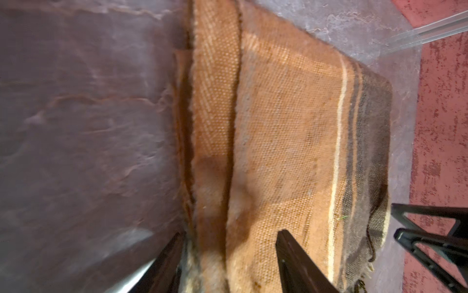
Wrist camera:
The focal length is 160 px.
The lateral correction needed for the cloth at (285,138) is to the right.
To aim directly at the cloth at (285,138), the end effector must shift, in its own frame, up.
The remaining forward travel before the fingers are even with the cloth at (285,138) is 0.034 meters.
